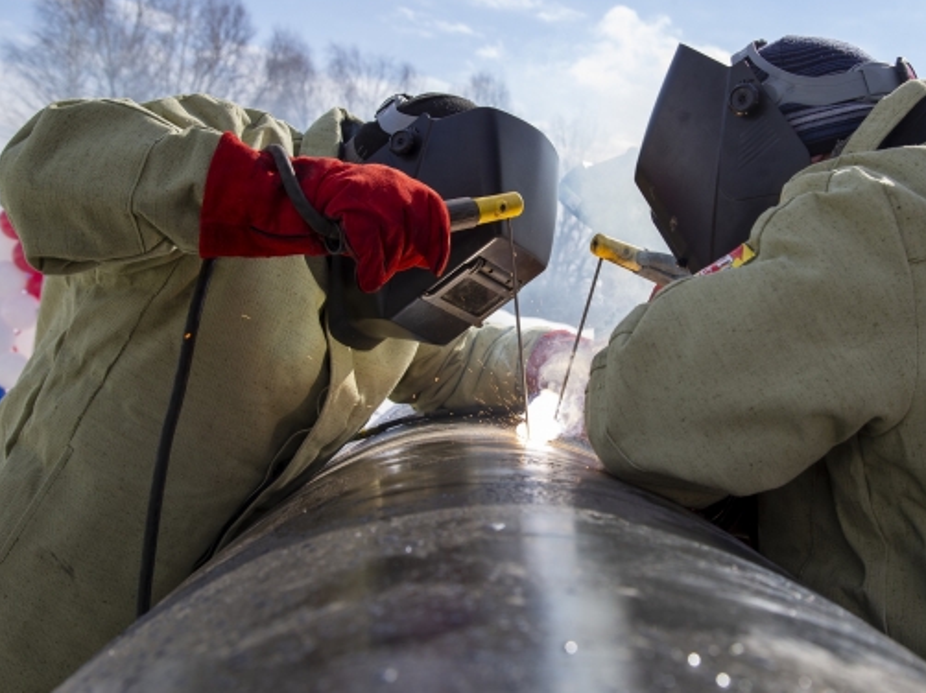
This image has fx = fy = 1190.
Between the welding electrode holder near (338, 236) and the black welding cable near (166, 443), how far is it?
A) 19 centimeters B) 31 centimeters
B
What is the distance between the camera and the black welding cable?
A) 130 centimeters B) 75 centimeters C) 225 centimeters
A
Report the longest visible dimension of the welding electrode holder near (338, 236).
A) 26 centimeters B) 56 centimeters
A
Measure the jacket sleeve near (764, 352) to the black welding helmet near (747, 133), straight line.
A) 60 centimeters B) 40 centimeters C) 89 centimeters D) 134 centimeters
B
